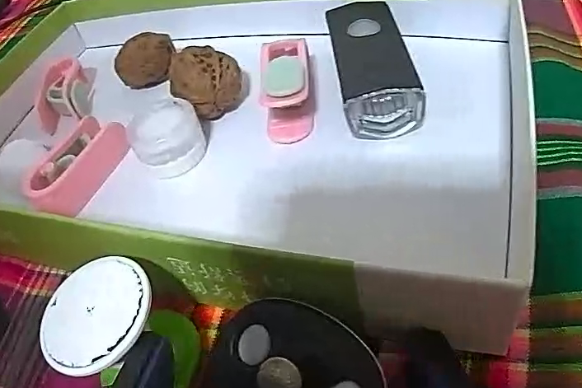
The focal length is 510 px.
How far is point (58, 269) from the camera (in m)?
0.166
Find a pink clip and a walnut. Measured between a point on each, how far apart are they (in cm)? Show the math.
Pink clip: pixel (288, 122), depth ~ 18.9 cm
Walnut: pixel (205, 77), depth ~ 18.6 cm
Gap in the image plane ~ 3.6 cm
Depth gap = 18.9 - 18.6 = 0.3 cm
Distance = sqrt(gap in the image plane**2 + depth gap**2) = sqrt(3.6**2 + 0.3**2) = 3.6 cm
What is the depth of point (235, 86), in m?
0.195
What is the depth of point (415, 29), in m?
0.206
